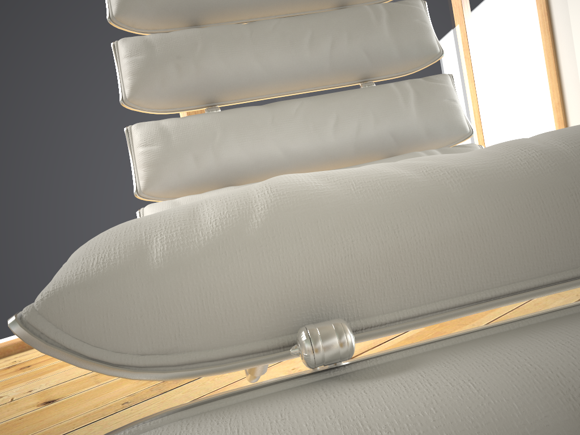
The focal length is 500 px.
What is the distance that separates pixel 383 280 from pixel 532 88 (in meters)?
3.63

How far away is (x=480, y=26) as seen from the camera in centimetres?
311

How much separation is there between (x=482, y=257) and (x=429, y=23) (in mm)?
726

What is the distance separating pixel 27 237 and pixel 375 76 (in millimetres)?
1287

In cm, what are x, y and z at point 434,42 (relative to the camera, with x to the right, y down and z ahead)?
(25, -28, 88)

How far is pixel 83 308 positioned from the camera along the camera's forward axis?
24 cm

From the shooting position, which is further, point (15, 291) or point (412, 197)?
point (15, 291)

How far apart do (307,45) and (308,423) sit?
0.72 meters

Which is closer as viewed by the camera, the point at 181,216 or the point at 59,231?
the point at 181,216

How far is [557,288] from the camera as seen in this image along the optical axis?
0.91 ft

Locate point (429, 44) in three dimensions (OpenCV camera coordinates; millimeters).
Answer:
(244, -276, 879)

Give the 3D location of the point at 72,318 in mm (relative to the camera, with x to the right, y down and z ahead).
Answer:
(-103, 55, 238)

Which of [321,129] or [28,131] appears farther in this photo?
[28,131]

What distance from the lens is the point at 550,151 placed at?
0.30m

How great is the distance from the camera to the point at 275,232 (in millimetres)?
262

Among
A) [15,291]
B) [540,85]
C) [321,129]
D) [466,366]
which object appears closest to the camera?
[466,366]

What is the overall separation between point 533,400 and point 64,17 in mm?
1910

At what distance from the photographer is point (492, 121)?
3.13m

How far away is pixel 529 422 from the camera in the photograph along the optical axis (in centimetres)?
19

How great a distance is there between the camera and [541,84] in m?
3.48

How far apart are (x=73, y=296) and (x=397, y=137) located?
2.15 feet

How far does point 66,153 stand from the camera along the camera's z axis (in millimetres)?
1714

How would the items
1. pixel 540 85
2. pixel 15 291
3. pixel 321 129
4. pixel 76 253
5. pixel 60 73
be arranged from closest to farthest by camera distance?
1. pixel 76 253
2. pixel 321 129
3. pixel 15 291
4. pixel 60 73
5. pixel 540 85
